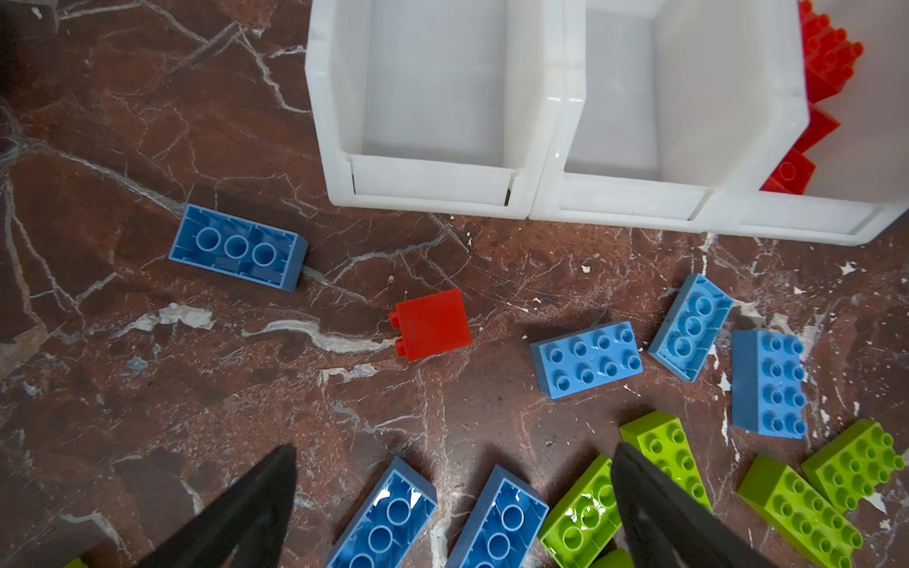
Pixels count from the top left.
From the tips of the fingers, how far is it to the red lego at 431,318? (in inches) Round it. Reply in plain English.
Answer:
Distance from the fingertips to the red lego at 431,318: 4 inches.
